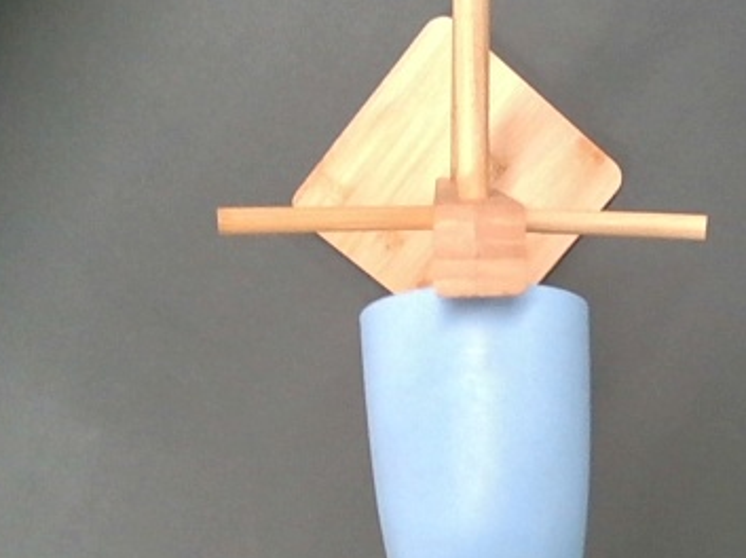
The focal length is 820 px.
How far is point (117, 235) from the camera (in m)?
0.542
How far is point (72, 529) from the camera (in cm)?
59.0
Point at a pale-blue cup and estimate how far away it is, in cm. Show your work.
Location: (474, 381)
Edges: (373, 463), (588, 463)
Apparent size = 588 - 373 = 215 px
Actual size ≈ 7.0 cm
Depth = focal length × actual size / apparent size = 820 × 7.0 / 215 = 26.7 cm
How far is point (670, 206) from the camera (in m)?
0.558
